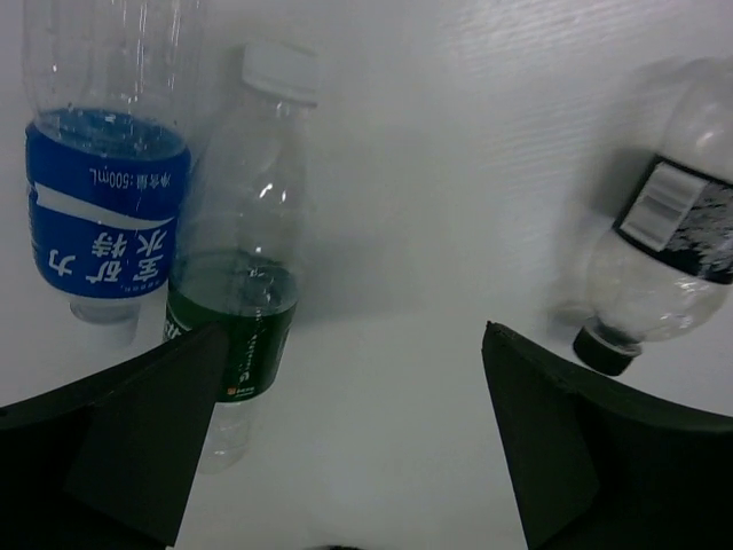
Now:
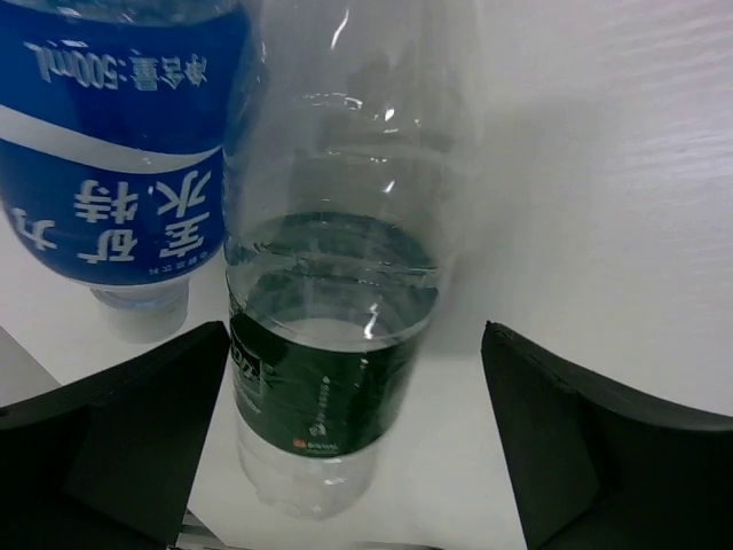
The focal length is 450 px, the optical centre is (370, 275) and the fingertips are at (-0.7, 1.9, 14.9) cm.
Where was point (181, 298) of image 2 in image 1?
[132, 320]
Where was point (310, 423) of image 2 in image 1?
[241, 372]
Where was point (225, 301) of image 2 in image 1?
[162, 315]
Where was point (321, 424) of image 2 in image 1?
[247, 371]
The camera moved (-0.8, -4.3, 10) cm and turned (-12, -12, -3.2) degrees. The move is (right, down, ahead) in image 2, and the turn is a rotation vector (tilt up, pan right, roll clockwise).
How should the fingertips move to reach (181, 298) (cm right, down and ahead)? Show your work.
Same point in image 1: (132, 320)
Lens distortion: small
With the camera's turn undone = (132, 320) rotated by (12, 12, 3.2) degrees = (242, 215)
Parallax in y = 215 - 298 = -83 px
Pixels from centre = 215 - 275 = -60 px
Depth = (focal length * move down - pixels from centre * move ahead) / parallax = (450 * (-4.3) - (-60) * 10) / (-83) = (-1935 - (-600)) / (-83) = -1335 / (-83) = 16.1 cm
Right of the camera = (x - centre x) * depth / focal length = (181 - 370) * 16.1 / 450 = -6.8 cm
Down from the camera = (y - centre y) * depth / focal length = (298 - 275) * 16.1 / 450 = 0.8 cm
Offset = (right, down, depth) - fingertips = (-6.8, 0.8, 16.1) - (-0.7, 1.9, 14.9) = (-6.1, -1.1, 1.2) cm
Is that point where the fingertips would close? no
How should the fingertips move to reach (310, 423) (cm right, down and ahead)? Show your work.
Same point in image 1: (241, 372)
Lens distortion: small
With the camera's turn undone = (241, 372) rotated by (12, 12, 3.2) degrees = (338, 270)
Parallax in y = 270 - 423 = -153 px
Pixels from centre = 270 - 275 = -5 px
Depth = (focal length * move down - pixels from centre * move ahead) / parallax = (450 * (-4.3) - (-5) * 10) / (-153) = (-1935 - (-50)) / (-153) = -1885 / (-153) = 12.3 cm
Right of the camera = (x - centre x) * depth / focal length = (310 - 370) * 12.3 / 450 = -1.6 cm
Down from the camera = (y - centre y) * depth / focal length = (423 - 275) * 12.3 / 450 = 4.0 cm
Offset = (right, down, depth) - fingertips = (-1.6, 4.0, 12.3) - (-0.7, 1.9, 14.9) = (-0.9, 2.1, -2.6) cm
Is that point where the fingertips would close? maybe
